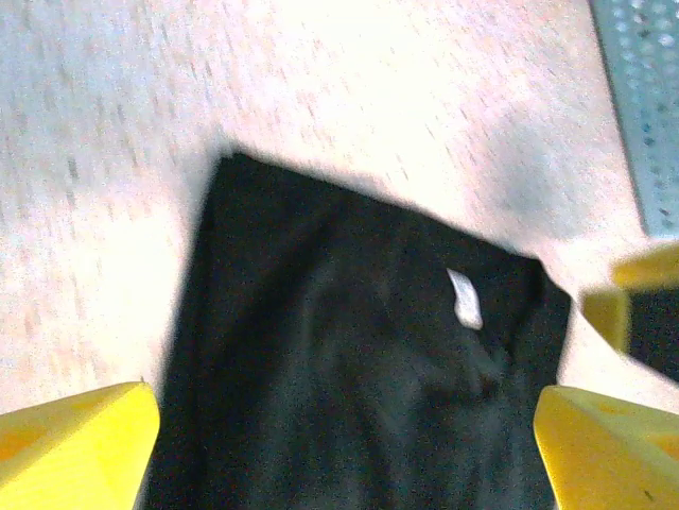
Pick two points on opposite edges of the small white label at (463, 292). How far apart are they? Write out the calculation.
Real size ≈ 3.4 cm
Edges: (460, 273), (471, 327)
Size in pixels = √((471 − 460)² + (327 − 273)²) = 55 px
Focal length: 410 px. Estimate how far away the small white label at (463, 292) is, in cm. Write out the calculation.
Distance = focal length × real size / size in pixels = 410 × 3.4 / 55 = 25.3 cm
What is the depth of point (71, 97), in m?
0.155
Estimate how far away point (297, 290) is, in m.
0.180
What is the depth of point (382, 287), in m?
0.203
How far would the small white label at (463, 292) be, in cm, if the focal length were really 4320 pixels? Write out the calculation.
Distance = focal length × real size / size in pixels = 4320 × 3.4 / 55 = 267.1 cm
